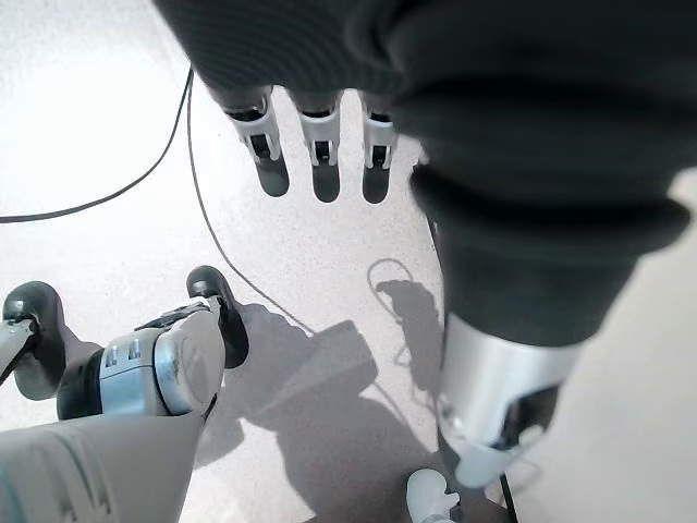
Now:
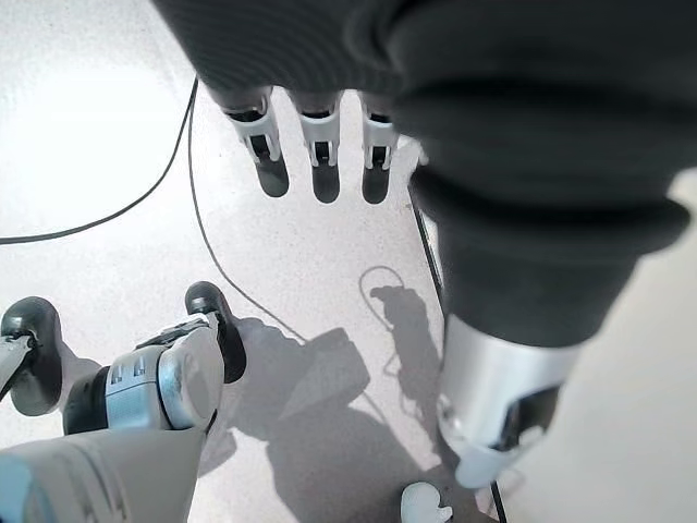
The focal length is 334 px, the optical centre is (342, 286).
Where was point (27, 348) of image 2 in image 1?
[29, 331]
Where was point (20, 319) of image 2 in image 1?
[21, 303]
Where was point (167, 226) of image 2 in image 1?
[167, 208]
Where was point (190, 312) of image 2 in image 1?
[191, 295]
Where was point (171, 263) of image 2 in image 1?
[172, 246]
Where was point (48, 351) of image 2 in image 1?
[51, 335]
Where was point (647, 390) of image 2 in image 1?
[670, 370]
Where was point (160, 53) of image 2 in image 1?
[157, 30]
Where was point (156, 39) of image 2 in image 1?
[152, 15]
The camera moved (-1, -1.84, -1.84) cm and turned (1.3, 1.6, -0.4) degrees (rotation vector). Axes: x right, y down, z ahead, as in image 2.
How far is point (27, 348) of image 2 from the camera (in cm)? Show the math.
Match in image 1: (29, 331)
Lens distortion: too large to triangulate
Estimated depth ≈ 53.0 cm
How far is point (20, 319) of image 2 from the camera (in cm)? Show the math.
Match in image 1: (21, 303)
Lens distortion: too large to triangulate
Estimated depth ≈ 53.8 cm
